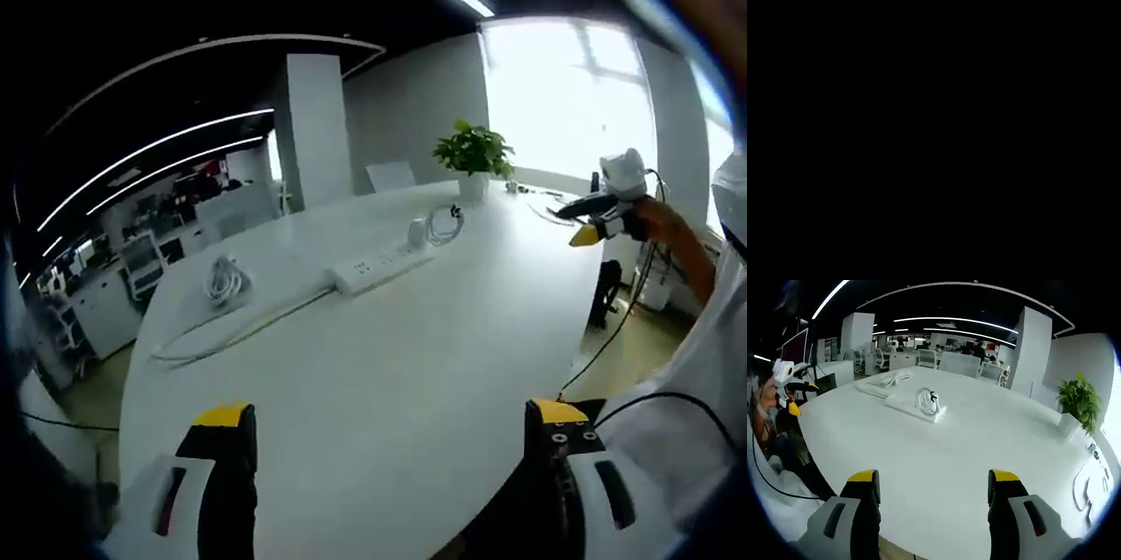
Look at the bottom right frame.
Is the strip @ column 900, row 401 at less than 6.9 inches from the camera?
No
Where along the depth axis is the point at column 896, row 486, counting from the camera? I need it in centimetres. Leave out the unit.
18.5
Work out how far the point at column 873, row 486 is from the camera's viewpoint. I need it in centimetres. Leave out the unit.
7.7
